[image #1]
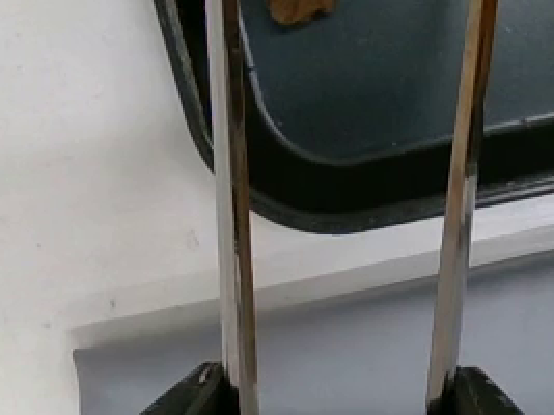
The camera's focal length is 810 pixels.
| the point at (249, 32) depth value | 23.5 cm |
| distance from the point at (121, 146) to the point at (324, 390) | 9.4 cm |
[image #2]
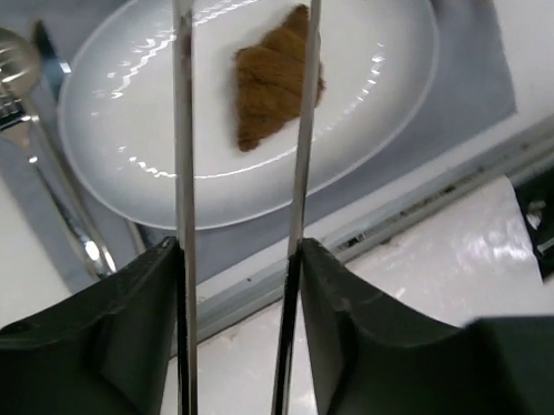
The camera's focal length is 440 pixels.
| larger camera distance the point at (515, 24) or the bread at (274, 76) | the point at (515, 24) |
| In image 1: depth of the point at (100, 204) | 25.1 cm |
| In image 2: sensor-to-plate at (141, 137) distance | 34.0 cm |
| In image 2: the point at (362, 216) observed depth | 41.1 cm |
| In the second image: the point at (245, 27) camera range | 35.2 cm |
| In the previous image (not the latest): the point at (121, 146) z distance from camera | 24.6 cm |
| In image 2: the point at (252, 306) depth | 39.1 cm |
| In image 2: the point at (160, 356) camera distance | 11.8 cm |
